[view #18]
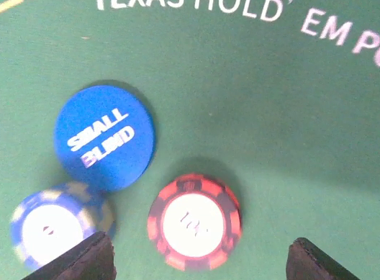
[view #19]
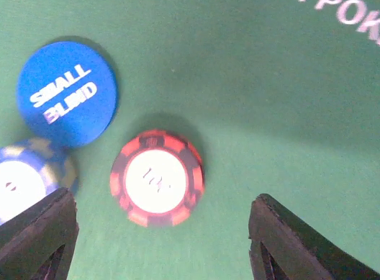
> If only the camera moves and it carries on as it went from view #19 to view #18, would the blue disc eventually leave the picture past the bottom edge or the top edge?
the bottom edge
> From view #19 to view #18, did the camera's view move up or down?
up
